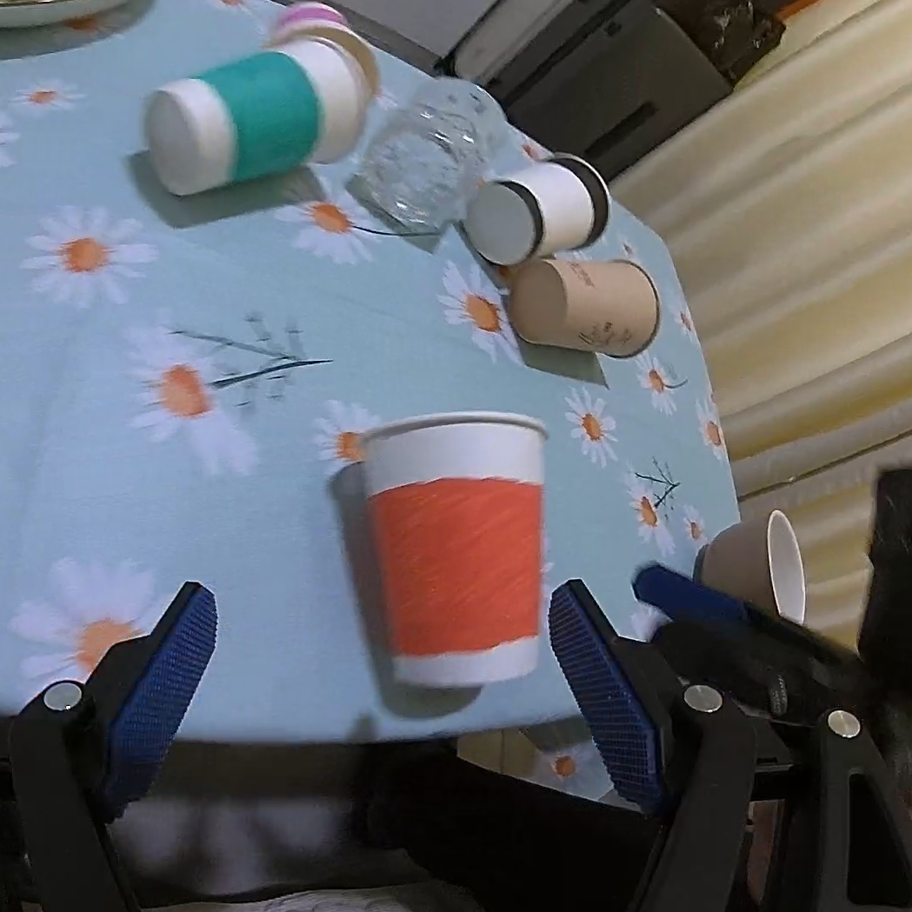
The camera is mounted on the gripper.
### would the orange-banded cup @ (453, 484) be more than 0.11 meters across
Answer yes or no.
No.

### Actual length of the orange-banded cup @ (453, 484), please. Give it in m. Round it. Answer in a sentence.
The span of the orange-banded cup @ (453, 484) along its longest direction is 0.09 meters.

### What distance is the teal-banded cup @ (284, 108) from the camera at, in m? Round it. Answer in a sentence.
The scene depth at the teal-banded cup @ (284, 108) is 0.20 meters.

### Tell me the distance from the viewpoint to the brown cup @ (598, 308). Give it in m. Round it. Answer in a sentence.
From the lens, the brown cup @ (598, 308) is about 0.29 meters away.

